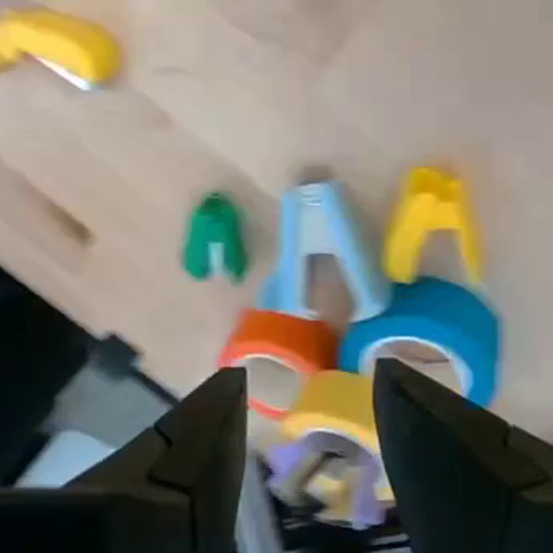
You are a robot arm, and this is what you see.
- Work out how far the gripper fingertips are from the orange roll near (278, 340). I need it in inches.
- 5.0 in.
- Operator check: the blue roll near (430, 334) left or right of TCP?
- Right.
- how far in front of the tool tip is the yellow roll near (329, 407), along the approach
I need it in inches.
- 3.5 in.
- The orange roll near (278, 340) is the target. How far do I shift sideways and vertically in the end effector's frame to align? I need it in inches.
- 0.1 in left, then 1.9 in down.
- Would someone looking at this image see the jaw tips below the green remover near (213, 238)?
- Yes.
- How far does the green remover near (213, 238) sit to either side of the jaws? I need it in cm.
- 2.9 cm left.
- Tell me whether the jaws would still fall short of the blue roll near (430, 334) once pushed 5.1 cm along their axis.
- Yes.
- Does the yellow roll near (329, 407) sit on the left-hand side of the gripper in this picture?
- No.
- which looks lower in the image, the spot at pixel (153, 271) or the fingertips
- The fingertips.
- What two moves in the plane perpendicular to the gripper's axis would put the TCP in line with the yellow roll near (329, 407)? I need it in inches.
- 0.7 in right, then 2.5 in down.
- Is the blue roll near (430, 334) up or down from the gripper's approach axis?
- Down.
